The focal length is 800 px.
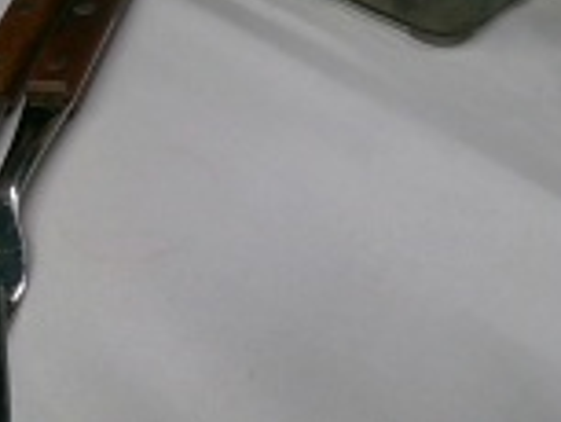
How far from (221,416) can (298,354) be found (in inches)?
0.80

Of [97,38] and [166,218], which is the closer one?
[166,218]

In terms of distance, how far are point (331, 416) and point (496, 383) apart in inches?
1.26

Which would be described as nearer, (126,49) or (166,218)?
(166,218)

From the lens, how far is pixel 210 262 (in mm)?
175

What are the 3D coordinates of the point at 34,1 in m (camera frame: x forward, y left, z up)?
(0.232, 0.071, 0.061)

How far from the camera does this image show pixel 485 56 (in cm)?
22.5

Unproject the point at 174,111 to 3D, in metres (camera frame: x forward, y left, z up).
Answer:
(0.212, 0.028, 0.026)

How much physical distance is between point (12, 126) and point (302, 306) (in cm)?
9.5

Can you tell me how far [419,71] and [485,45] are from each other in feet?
0.072

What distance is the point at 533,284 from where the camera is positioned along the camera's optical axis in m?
0.168

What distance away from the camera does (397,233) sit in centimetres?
17.9

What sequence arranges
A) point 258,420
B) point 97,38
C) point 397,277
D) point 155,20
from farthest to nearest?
point 155,20, point 97,38, point 397,277, point 258,420

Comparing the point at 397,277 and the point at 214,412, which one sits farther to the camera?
the point at 397,277

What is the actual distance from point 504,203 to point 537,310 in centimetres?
3.1

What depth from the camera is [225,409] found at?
0.486 ft

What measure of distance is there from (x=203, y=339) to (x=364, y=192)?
5.4 cm

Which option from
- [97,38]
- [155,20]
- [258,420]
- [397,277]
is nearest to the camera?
[258,420]

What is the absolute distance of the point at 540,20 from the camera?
23.7cm

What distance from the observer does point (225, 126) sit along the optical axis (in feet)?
0.680

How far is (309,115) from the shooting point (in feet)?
0.687

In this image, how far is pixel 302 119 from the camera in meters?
0.209

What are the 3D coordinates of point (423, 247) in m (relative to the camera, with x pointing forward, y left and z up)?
(0.176, -0.031, -0.008)
